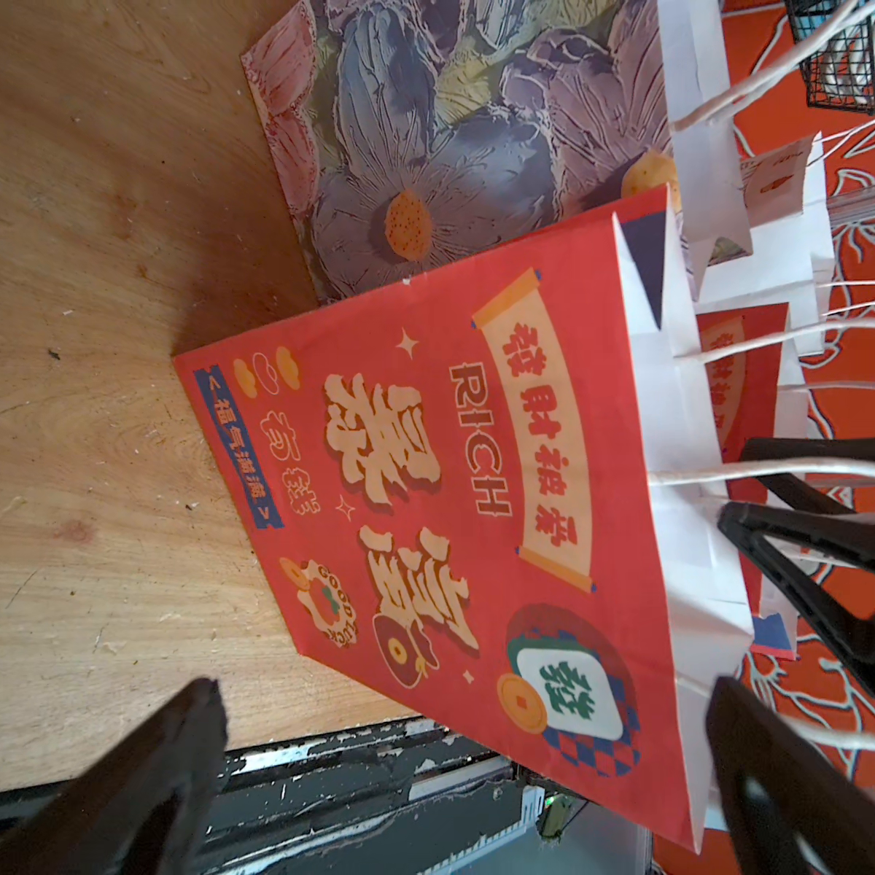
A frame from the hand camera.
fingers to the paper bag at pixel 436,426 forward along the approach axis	0.109 metres
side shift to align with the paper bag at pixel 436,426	Left 0.010 metres
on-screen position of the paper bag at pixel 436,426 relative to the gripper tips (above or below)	Above
